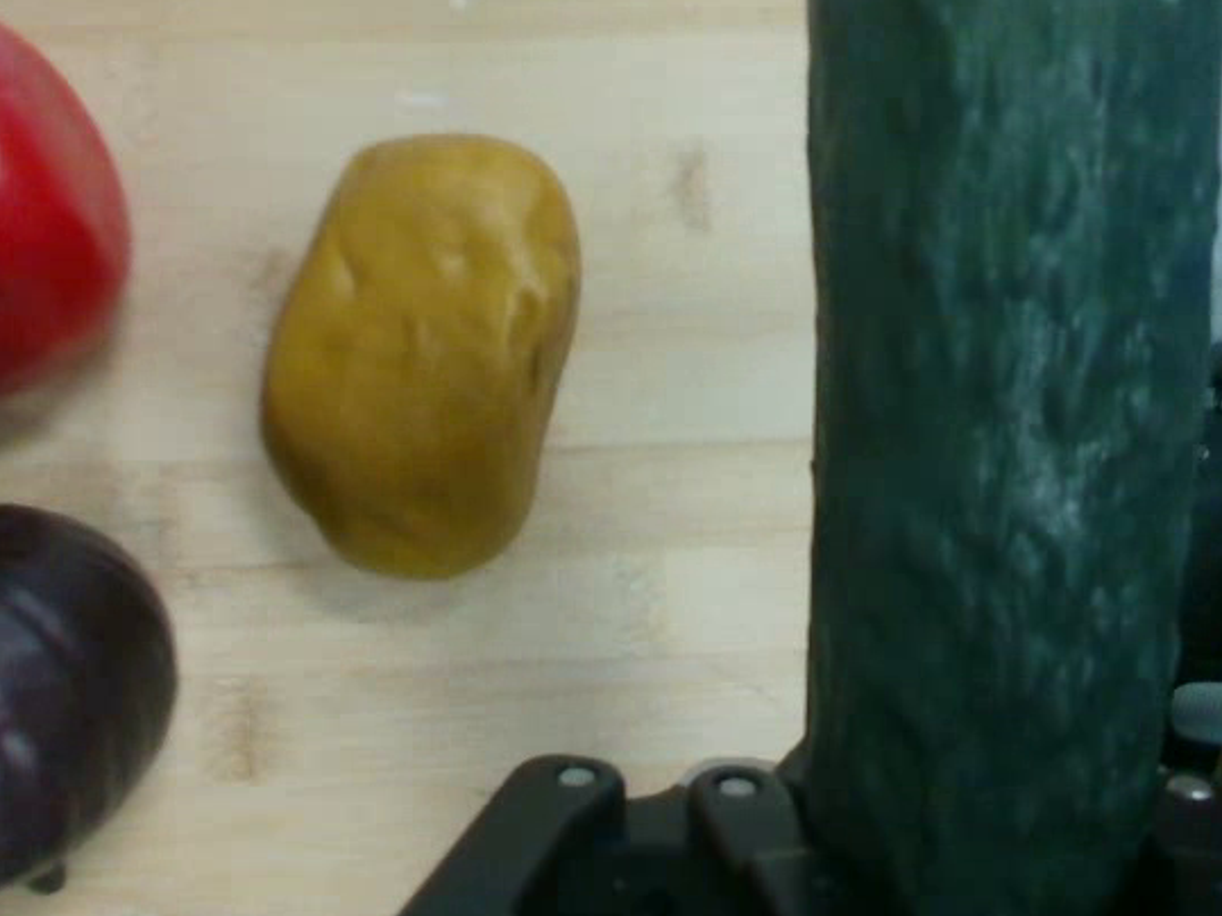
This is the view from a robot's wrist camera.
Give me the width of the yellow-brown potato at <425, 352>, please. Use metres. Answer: 0.058 metres
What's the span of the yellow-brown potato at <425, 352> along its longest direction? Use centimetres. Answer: 9.1 centimetres
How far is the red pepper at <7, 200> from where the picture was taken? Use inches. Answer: 10.2 inches
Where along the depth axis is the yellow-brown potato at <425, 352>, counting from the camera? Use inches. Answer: 10.5 inches
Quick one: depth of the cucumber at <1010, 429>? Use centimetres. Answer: 10.6 centimetres
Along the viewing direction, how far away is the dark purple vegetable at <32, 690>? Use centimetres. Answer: 24.0 centimetres
